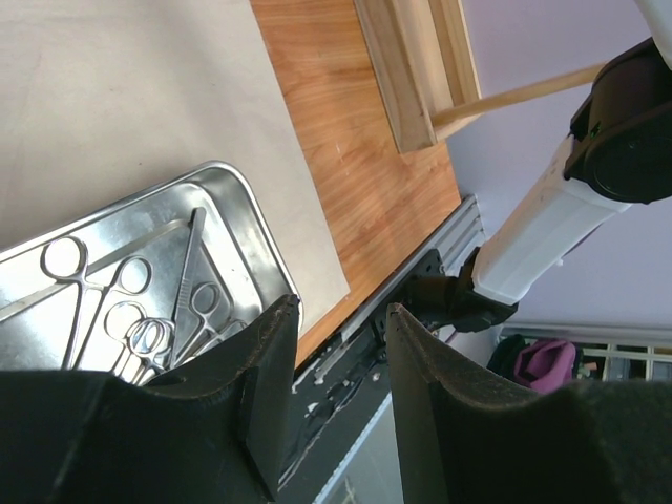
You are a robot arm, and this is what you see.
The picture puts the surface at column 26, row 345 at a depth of 0.24 m.
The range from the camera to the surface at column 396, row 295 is 0.55 m.
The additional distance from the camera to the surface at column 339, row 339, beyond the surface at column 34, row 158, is 0.22 m.
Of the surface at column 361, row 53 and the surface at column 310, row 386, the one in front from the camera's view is the surface at column 310, row 386.
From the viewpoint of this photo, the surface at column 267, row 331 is 0.11 m away.
